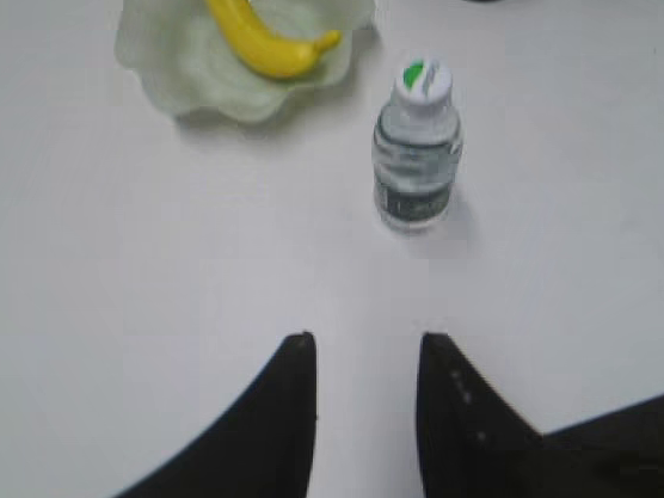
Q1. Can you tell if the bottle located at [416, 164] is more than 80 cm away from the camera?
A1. no

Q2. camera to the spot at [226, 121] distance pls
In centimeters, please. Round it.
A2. Its depth is about 51 cm.

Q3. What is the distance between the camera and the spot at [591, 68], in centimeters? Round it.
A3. The spot at [591, 68] sits about 50 cm away.

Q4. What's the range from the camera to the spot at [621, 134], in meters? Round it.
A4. Somewhere near 0.47 m.

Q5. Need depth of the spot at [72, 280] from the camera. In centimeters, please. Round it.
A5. Roughly 47 cm from the viewpoint.

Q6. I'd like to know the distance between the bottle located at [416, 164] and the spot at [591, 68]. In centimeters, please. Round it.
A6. About 25 cm, straight-line.

